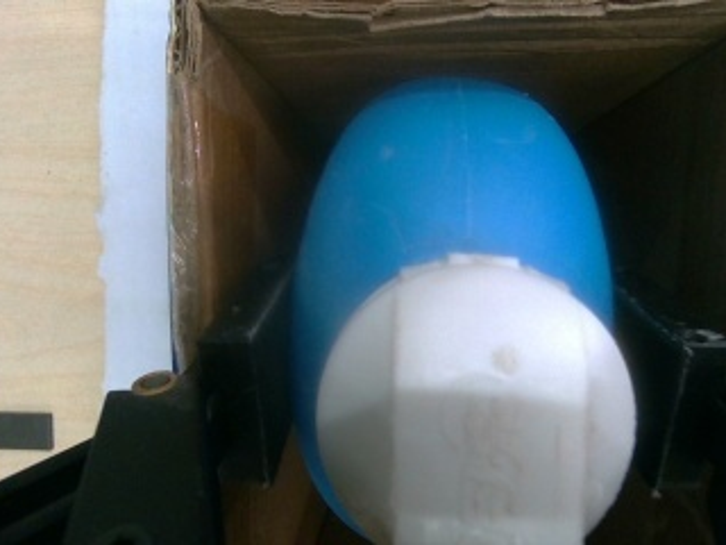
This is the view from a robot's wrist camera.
The spot at (89, 230) from the spot at (693, 187), distance in centimetres? Format: JSON
Answer: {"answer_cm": 28.3}
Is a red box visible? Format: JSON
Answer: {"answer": false}
is there an open cardboard box here
Format: JSON
Answer: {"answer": true}
